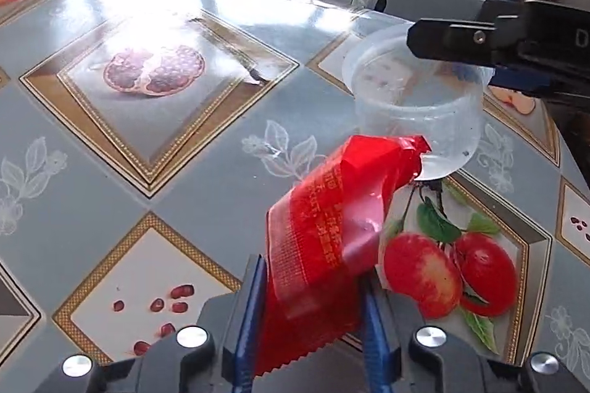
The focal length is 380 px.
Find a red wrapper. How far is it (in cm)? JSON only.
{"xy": [326, 226], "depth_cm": 11.1}
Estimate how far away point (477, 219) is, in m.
0.21
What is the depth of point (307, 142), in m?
0.21
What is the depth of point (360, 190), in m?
0.12
